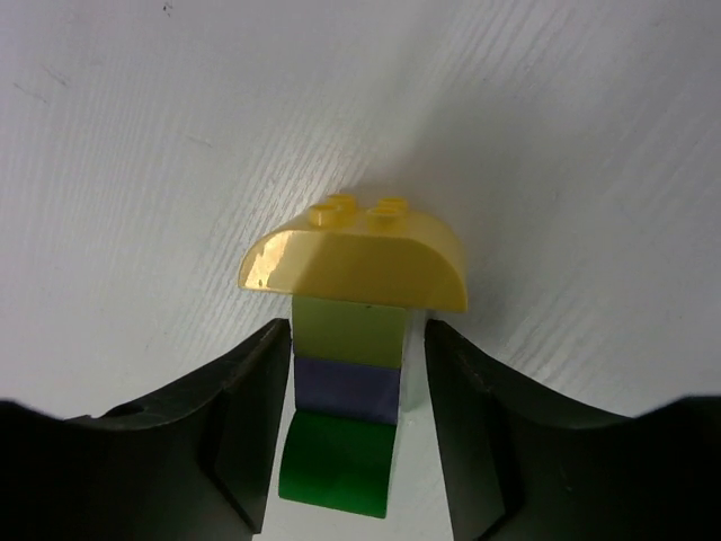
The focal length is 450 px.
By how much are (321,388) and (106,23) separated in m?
0.135

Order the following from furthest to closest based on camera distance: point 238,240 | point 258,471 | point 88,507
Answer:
point 238,240 → point 258,471 → point 88,507

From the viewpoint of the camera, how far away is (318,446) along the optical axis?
128mm

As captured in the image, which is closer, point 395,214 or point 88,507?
point 88,507

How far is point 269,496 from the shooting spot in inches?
7.61

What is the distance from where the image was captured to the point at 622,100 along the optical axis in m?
0.118

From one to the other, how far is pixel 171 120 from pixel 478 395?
0.129 metres

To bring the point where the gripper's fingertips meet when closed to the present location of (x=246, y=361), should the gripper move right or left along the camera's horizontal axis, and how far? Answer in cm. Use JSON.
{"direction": "left", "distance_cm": 2.6}

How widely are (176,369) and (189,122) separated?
98 mm

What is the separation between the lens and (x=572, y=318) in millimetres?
139

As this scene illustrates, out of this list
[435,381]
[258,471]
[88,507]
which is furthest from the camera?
[435,381]

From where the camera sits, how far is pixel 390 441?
0.422 ft

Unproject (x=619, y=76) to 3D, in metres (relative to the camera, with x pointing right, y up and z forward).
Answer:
(0.070, 0.051, 0.116)

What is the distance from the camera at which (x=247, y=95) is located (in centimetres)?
13.9

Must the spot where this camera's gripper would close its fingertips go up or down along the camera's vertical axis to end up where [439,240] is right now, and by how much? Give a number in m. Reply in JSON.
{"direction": "up", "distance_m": 0.028}

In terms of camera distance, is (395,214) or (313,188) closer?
(395,214)

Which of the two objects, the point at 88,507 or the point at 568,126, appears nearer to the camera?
the point at 88,507

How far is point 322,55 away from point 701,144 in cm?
10.7

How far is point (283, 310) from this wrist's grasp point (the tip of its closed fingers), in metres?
0.030

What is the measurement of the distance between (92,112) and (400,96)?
0.107m

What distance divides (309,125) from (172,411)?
0.310 ft

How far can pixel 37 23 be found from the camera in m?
0.146

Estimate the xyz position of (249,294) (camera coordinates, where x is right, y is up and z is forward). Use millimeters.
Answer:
(-39, -9, 162)

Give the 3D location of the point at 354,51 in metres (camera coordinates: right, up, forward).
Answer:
(-0.001, 0.063, 0.128)

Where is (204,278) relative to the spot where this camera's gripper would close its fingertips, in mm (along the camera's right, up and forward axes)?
(-56, 17, 15)

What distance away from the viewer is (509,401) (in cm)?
7.9

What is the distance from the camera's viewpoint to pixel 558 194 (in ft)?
0.423
